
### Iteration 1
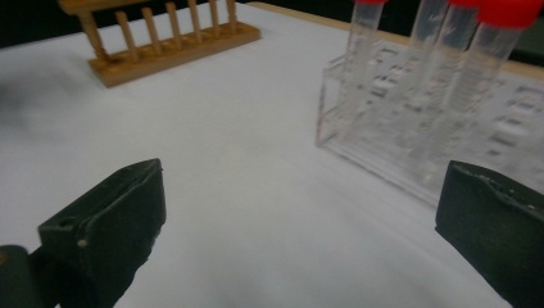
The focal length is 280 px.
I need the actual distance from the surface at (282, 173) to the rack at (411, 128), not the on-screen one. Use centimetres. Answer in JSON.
{"result_cm": 9.7}
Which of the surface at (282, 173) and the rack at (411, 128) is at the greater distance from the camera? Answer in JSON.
{"result": "surface at (282, 173)"}
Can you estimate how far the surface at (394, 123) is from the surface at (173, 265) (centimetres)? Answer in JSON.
{"result_cm": 17.0}
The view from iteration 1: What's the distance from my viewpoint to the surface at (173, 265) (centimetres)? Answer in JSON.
{"result_cm": 16.4}

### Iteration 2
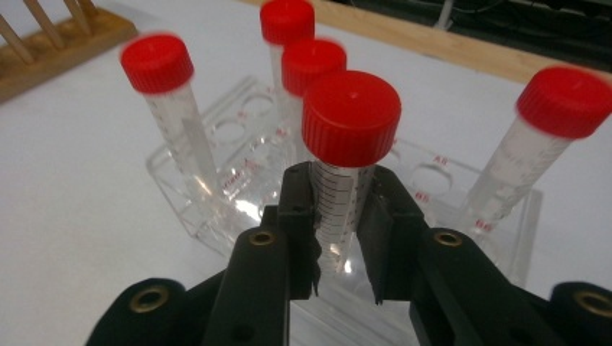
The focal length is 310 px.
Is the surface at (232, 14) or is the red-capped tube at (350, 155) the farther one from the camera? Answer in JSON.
{"result": "surface at (232, 14)"}
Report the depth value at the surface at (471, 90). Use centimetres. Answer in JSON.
{"result_cm": 28.3}
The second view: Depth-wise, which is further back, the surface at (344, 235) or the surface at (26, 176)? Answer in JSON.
{"result": "surface at (26, 176)"}
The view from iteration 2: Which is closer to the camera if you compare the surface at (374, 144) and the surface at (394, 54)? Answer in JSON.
{"result": "surface at (374, 144)"}

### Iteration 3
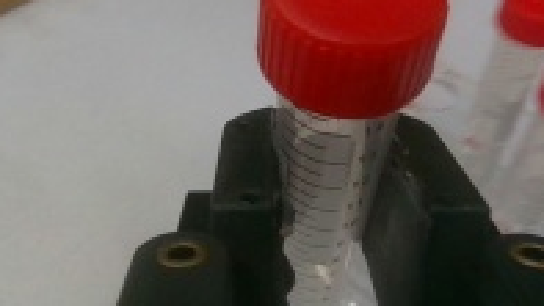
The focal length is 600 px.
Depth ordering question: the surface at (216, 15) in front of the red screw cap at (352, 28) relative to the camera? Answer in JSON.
{"result": false}
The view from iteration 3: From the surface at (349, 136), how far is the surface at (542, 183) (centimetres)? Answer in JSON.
{"result_cm": 12.5}
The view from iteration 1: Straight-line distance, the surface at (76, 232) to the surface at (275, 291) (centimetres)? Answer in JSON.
{"result_cm": 12.2}
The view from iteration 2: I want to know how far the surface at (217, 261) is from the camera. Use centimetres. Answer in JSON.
{"result_cm": 18.9}
